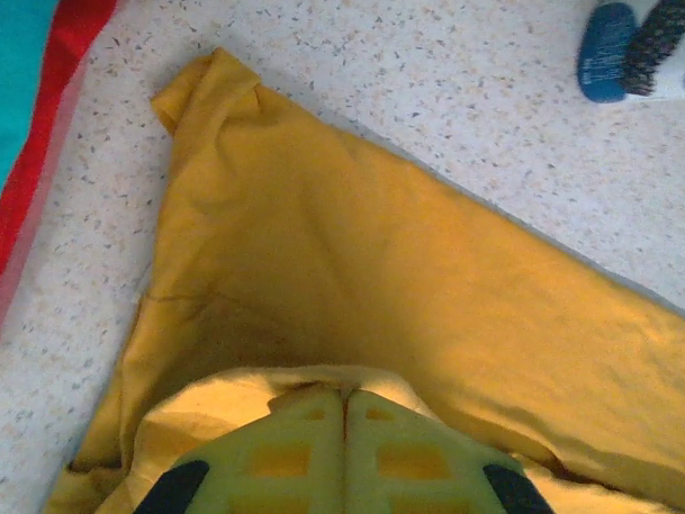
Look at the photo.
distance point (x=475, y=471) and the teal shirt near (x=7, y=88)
Just about 12.9cm.
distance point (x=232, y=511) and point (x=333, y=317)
Just about 17.3cm.
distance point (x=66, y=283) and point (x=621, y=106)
Just about 33.7cm.
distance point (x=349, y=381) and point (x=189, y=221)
Just about 11.4cm.
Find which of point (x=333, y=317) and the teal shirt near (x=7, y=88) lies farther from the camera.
Point (x=333, y=317), I'd say.
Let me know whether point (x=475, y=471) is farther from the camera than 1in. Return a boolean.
true
